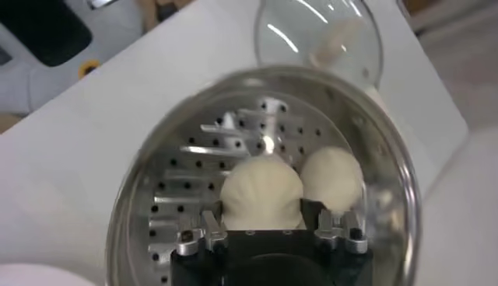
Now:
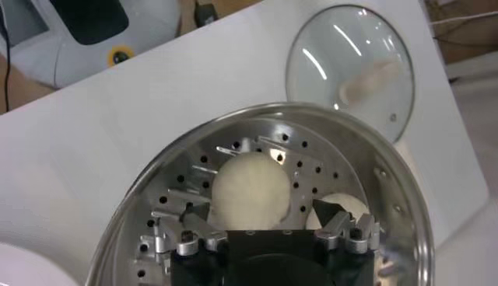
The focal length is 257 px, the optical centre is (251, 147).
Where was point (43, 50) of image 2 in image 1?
[12, 79]
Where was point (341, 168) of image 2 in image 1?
[322, 124]
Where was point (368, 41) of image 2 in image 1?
[331, 6]
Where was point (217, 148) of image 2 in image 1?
[201, 126]
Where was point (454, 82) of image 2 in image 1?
[421, 35]
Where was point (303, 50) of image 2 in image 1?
[268, 25]
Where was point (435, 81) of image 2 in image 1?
[399, 33]
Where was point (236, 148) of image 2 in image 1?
[220, 123]
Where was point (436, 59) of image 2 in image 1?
[397, 11]
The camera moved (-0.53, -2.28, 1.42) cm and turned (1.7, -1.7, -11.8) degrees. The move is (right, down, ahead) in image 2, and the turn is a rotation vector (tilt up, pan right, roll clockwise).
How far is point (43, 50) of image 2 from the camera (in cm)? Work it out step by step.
In image 1: (12, 79)
Lens distortion: small
With the camera's turn undone = (12, 79) rotated by (-1.7, 1.7, 11.8) degrees = (45, 44)
Parallax in y = 44 - 50 = -6 px, too small to triangulate
Depth by eye ~ 76.6 cm
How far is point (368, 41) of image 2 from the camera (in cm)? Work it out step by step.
In image 1: (331, 6)
Lens distortion: small
With the camera's turn undone = (331, 6) rotated by (-1.7, 1.7, 11.8) degrees = (365, 34)
Parallax in y = 34 - 41 = -7 px, too small to triangulate
Depth by eye ~ 49.0 cm
